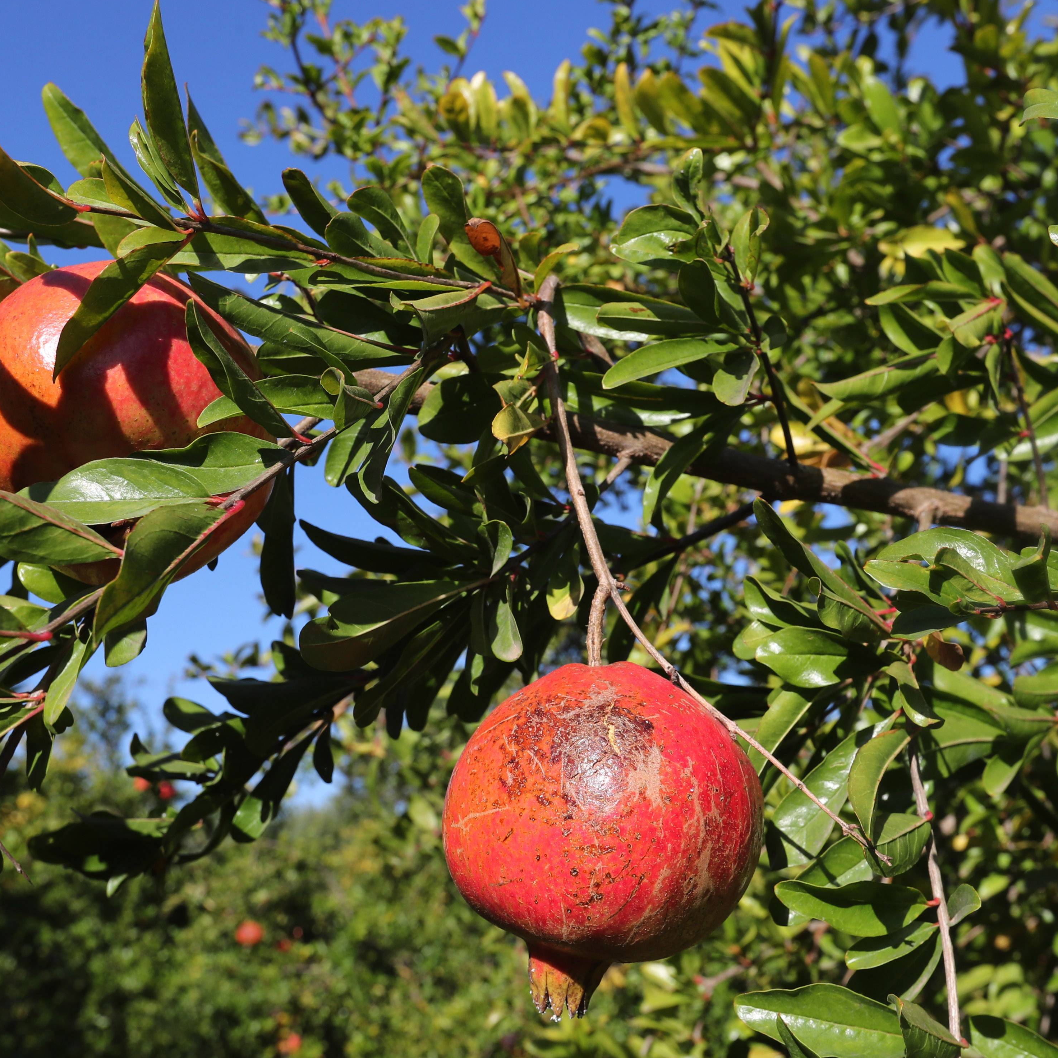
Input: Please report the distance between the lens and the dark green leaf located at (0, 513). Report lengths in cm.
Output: 30.2 cm
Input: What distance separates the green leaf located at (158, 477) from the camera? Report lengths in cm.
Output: 33.1 cm
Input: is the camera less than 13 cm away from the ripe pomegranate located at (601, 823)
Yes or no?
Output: No
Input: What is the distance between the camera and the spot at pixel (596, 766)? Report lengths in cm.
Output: 31.0 cm
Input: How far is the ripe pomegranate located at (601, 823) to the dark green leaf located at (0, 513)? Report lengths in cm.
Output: 16.0 cm
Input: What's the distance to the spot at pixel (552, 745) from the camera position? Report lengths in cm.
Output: 31.5 cm
